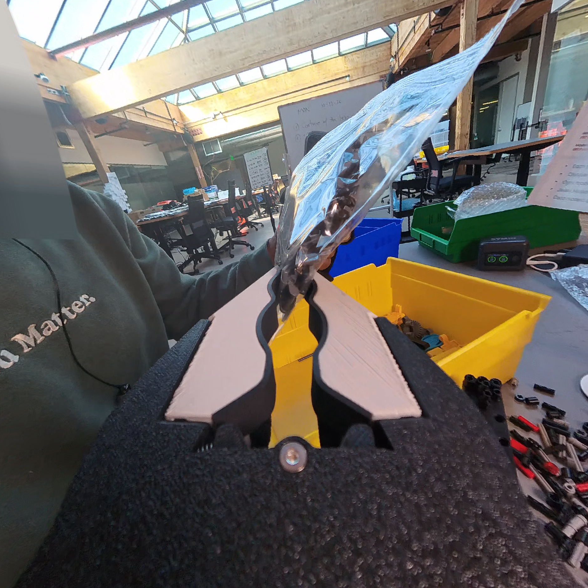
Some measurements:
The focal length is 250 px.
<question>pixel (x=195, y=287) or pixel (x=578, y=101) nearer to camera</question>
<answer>pixel (x=195, y=287)</answer>
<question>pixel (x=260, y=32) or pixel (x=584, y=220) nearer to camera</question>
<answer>pixel (x=584, y=220)</answer>
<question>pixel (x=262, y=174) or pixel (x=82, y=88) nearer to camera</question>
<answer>pixel (x=262, y=174)</answer>
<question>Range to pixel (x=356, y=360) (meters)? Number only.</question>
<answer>0.08</answer>
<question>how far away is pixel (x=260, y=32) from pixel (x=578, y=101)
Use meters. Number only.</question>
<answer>5.15</answer>
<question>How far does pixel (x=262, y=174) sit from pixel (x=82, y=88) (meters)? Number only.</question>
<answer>5.15</answer>
